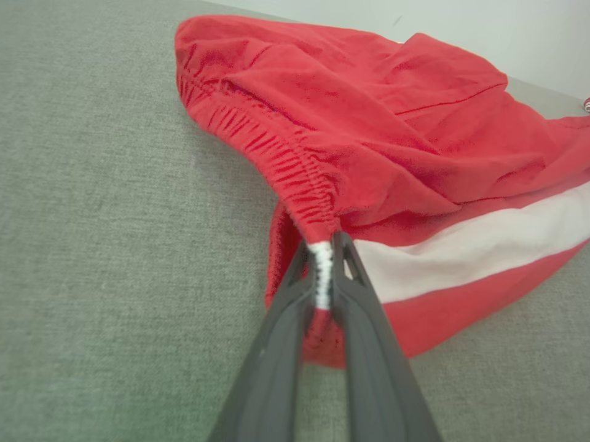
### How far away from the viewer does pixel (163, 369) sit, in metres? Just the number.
0.104

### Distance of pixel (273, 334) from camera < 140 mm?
yep

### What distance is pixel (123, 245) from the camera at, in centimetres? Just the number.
12.6

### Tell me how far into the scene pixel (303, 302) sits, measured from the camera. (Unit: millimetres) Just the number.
74

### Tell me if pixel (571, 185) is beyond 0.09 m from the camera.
yep

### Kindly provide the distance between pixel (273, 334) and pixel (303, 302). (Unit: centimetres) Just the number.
1.2

